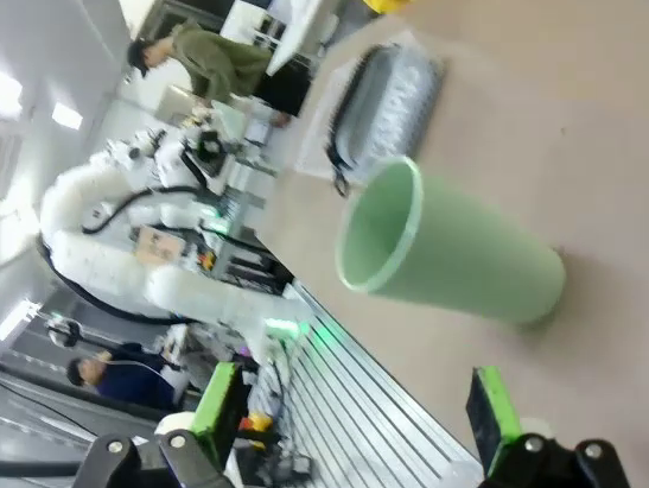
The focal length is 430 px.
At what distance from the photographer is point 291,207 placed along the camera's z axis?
3.261 feet

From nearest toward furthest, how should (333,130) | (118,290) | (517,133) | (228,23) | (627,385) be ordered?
(627,385) → (517,133) → (333,130) → (118,290) → (228,23)

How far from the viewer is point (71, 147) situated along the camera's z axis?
13.921 ft

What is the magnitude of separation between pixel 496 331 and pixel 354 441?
475 millimetres

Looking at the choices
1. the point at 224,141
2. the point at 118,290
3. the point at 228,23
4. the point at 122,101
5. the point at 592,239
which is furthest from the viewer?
the point at 122,101

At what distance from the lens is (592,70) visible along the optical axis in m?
0.311

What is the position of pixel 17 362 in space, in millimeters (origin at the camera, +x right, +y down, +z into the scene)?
(-3042, 1173, 3367)

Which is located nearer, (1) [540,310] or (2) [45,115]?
(1) [540,310]

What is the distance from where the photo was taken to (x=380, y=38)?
82.5 centimetres

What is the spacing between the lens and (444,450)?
0.508 metres

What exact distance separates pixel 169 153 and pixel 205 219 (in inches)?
52.88

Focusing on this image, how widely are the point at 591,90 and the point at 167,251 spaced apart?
3.039 meters

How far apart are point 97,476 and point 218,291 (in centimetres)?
94.7

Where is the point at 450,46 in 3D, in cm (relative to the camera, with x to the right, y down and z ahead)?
(18.1, -28.4, 55.7)

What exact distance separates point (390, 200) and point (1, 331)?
15.318 ft

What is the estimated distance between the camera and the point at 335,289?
65.4cm

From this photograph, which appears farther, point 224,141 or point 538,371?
point 224,141

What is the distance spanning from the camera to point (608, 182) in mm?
278

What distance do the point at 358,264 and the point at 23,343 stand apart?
469.4cm

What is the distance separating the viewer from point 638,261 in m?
0.238

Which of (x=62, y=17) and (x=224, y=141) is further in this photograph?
(x=62, y=17)

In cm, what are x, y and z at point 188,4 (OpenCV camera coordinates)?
(-186.6, -325.3, 500.9)

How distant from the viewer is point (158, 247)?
9.792 ft
